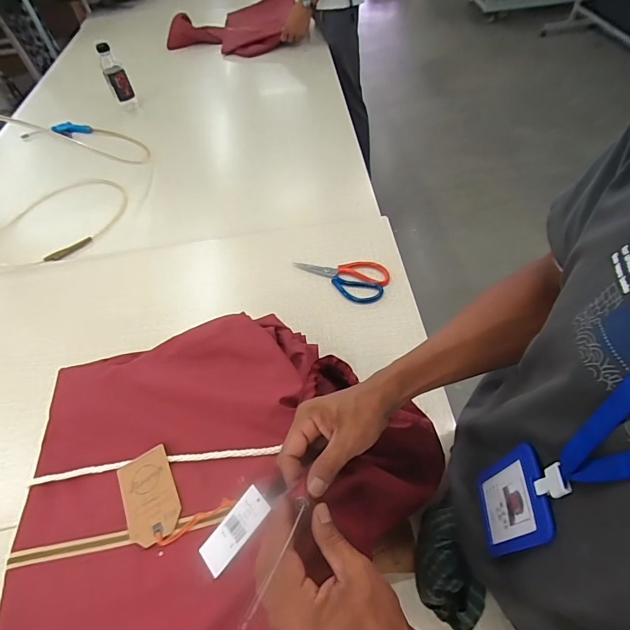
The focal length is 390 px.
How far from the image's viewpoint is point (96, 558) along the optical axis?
40.9 cm

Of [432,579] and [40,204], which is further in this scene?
[40,204]

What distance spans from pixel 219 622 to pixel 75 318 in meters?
0.638

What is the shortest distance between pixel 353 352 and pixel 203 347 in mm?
276

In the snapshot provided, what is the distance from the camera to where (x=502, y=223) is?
2.112 m

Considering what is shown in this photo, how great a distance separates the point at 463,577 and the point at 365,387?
230mm

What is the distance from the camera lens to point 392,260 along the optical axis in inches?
31.70

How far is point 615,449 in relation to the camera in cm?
21.3

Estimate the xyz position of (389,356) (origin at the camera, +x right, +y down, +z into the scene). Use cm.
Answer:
(12.9, 7.3, 67.9)

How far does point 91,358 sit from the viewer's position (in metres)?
0.734

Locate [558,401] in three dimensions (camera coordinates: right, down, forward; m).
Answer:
(0.158, 0.056, 0.253)

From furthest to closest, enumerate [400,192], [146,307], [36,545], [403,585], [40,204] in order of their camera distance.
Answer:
[400,192]
[40,204]
[146,307]
[403,585]
[36,545]

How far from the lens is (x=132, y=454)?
0.471 metres

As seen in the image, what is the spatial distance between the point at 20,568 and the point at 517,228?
228.7 centimetres

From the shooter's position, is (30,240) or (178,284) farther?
(30,240)

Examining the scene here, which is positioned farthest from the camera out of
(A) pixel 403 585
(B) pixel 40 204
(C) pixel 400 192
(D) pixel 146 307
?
(C) pixel 400 192

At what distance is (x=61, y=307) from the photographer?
79.5 centimetres

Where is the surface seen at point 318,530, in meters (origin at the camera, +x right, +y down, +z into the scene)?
(0.003, 0.179, 0.325)

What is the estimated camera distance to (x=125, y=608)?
1.217 ft

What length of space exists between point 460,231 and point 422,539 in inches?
75.30

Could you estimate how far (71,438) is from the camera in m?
0.487

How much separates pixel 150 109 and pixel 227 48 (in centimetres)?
48.0

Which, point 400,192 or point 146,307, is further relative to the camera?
point 400,192
